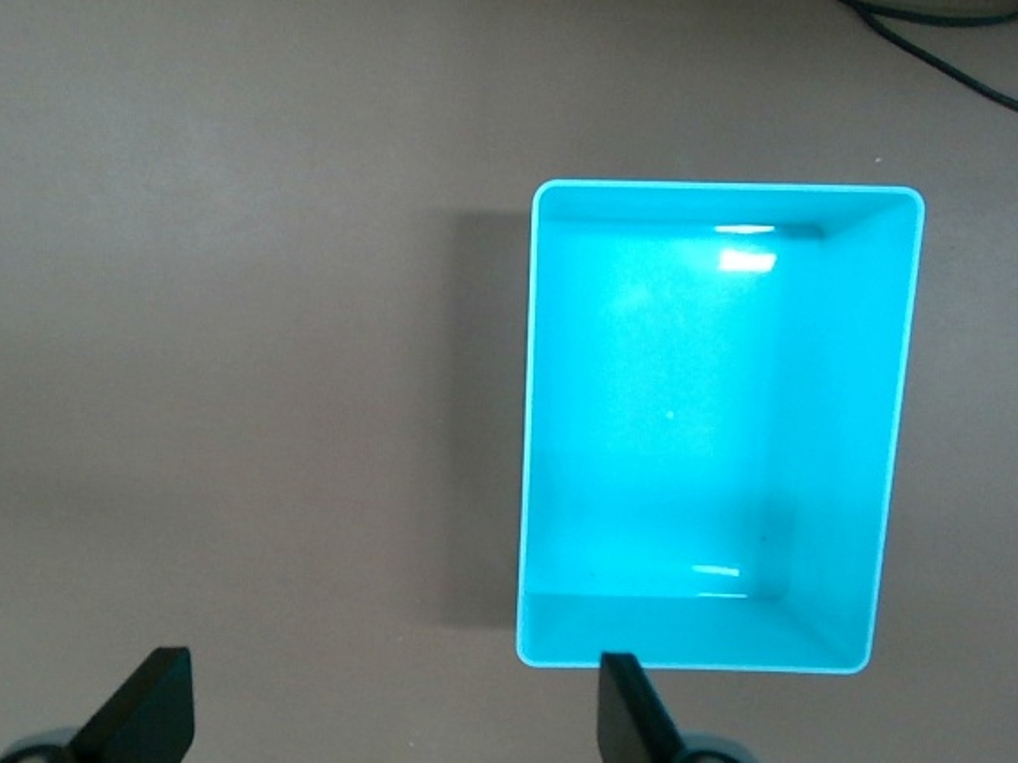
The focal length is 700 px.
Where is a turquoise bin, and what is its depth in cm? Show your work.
Pixel: (528, 433)
Edge pixels: (525, 419), (898, 433)
Size in pixels = √((898 − 525)² + (433 − 419)²) = 373 px
Actual size ≈ 25.2 cm
Depth = focal length × actual size / size in pixels = 700 × 25.2 / 373 = 47.3 cm
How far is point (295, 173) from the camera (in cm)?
52.7
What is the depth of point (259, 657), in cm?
58.8
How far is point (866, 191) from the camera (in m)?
0.418
